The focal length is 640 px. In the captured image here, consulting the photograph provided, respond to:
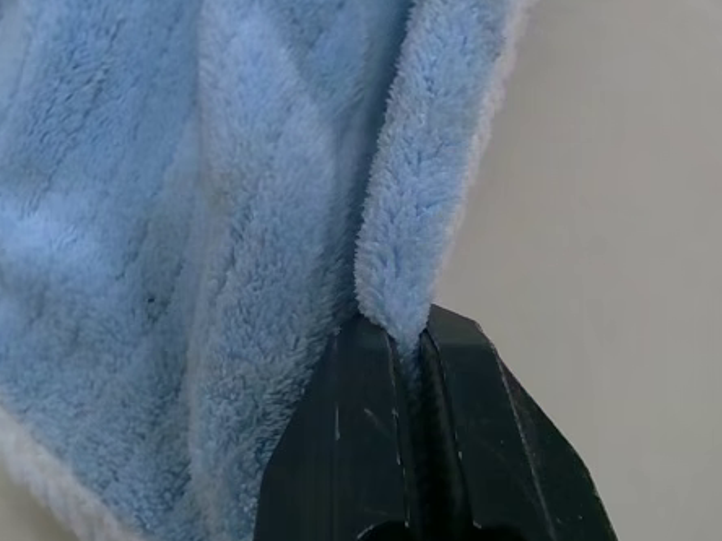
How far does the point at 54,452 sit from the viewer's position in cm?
10.2

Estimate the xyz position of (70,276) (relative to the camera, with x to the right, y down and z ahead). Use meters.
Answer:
(-0.050, 0.001, 0.109)

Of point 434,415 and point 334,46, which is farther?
point 334,46

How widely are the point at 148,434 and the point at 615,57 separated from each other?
0.331 feet

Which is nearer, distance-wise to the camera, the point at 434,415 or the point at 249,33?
the point at 434,415

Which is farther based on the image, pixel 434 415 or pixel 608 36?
pixel 608 36

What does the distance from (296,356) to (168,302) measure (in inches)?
1.20

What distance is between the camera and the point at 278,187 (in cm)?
9.1

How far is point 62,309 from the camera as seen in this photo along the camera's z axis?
0.358 feet

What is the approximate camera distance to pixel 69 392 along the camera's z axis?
4.10 inches

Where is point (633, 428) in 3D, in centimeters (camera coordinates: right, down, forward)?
(4.2, 2.4, 10.0)

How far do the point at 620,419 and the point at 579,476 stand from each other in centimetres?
4.1

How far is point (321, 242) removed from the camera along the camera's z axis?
8.8cm

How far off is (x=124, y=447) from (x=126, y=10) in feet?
0.257

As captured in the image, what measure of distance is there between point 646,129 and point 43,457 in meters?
0.116

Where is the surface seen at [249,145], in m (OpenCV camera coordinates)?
(-0.017, -0.019, 0.095)

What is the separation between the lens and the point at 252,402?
8.3cm

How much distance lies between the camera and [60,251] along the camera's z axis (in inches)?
4.44

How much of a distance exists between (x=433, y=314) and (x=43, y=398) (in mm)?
68

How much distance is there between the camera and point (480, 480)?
0.203ft

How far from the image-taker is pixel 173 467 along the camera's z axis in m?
0.092
